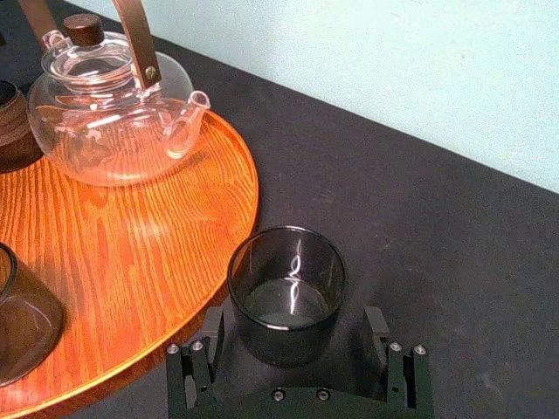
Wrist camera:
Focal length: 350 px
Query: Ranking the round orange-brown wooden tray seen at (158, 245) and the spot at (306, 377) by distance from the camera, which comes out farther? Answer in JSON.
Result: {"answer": "round orange-brown wooden tray seen at (158, 245)"}
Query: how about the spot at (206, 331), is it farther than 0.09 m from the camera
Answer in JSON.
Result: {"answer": true}
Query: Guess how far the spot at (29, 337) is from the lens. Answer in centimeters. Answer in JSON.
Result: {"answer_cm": 19.4}
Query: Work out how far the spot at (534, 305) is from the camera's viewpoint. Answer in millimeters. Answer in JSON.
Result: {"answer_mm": 234}
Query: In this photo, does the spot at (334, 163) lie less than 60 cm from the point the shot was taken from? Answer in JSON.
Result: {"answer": true}
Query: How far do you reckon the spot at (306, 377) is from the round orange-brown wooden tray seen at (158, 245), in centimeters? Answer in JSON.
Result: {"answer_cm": 14.5}
